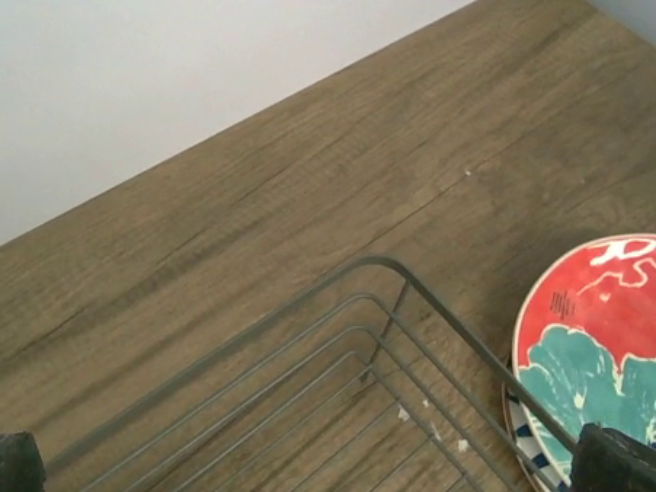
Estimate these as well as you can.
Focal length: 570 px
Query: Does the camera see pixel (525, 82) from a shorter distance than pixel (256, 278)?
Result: No
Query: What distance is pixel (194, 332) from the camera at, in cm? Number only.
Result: 41.0
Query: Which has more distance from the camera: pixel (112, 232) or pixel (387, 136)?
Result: pixel (387, 136)
